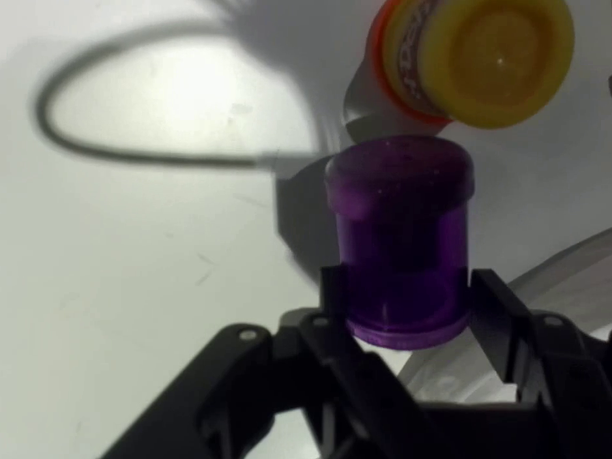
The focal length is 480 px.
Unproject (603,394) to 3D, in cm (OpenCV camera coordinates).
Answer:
(5.6, 3.1, 8.9)

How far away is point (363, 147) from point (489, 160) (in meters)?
0.06

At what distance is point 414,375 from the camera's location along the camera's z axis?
0.23 metres

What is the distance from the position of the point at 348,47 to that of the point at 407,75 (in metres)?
0.04

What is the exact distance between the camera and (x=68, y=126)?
18.1 cm

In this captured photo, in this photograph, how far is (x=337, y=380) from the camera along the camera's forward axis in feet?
0.31

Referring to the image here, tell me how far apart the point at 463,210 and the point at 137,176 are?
0.405 ft

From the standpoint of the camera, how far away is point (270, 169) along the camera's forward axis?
0.19m

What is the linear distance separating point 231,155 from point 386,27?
0.07 metres

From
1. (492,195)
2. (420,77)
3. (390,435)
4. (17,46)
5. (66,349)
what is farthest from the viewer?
(66,349)

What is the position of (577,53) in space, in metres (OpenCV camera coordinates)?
(0.101, -0.065, 0.175)

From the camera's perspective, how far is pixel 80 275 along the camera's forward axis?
0.21 m

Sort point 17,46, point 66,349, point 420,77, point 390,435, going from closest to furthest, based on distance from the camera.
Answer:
point 390,435 < point 420,77 < point 17,46 < point 66,349

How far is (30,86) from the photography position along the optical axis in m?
0.17

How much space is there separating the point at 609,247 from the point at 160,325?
0.20m

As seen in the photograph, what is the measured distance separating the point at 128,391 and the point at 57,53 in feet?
0.50

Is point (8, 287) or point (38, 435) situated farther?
point (38, 435)

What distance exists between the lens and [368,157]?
0.495 feet

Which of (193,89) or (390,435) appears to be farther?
(193,89)

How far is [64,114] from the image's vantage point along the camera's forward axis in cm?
17.9

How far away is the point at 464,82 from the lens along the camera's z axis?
0.13 meters

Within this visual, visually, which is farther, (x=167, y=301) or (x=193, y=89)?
(x=167, y=301)

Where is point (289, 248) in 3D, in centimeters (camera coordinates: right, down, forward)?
(-0.7, 0.8, 20.4)
